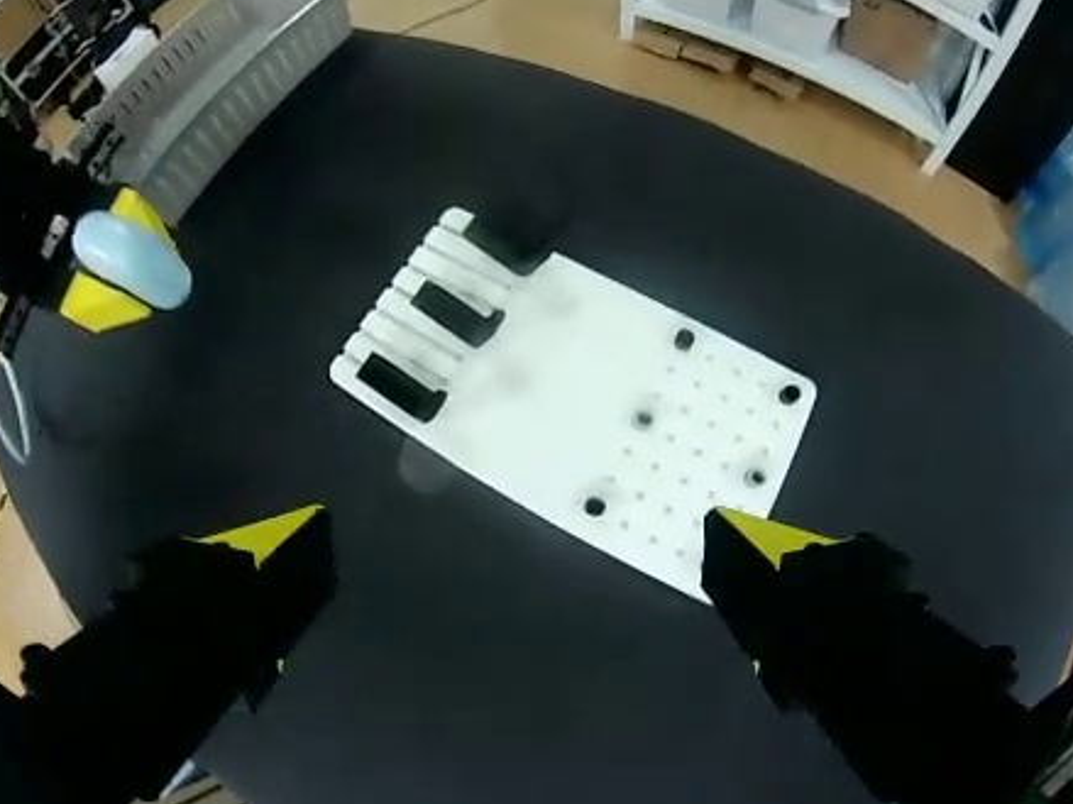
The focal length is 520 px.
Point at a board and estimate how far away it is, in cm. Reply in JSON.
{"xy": [595, 414], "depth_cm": 31.5}
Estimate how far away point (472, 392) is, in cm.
32.7
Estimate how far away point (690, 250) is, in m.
0.361
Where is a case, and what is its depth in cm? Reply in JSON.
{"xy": [130, 262], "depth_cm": 14.2}
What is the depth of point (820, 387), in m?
0.313
